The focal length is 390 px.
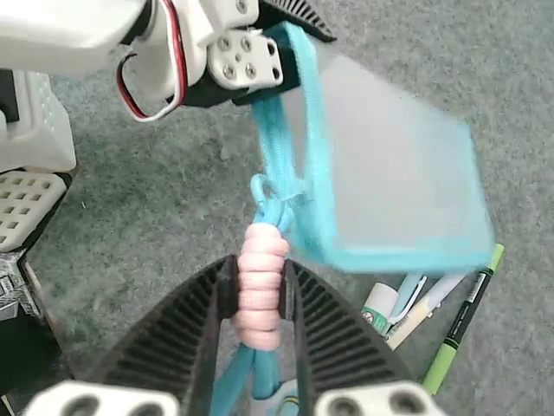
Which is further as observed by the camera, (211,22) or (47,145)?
(47,145)

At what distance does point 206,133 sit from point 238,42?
15.6cm

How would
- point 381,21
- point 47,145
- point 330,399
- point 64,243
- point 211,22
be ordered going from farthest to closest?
point 381,21
point 64,243
point 47,145
point 211,22
point 330,399

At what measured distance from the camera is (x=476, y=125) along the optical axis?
35.6 centimetres

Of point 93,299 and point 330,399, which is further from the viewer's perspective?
point 93,299

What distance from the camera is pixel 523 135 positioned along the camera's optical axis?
0.364 meters

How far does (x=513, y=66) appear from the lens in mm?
378

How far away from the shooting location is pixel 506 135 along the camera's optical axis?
36.0 centimetres

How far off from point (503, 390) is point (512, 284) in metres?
0.086

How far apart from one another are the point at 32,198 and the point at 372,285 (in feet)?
0.825

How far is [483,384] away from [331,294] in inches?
10.72

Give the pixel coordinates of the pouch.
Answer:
[389, 173]

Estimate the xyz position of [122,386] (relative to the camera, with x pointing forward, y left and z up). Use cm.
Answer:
(7.7, 3.2, -3.5)

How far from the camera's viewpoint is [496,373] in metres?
0.318

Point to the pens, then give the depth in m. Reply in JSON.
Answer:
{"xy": [403, 302], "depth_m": 0.305}

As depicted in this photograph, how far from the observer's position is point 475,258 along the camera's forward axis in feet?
1.070

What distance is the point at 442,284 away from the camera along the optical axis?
1.038 ft

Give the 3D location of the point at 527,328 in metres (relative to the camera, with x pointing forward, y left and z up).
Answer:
(0.330, -0.205, -0.101)

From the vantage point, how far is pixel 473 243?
0.329m
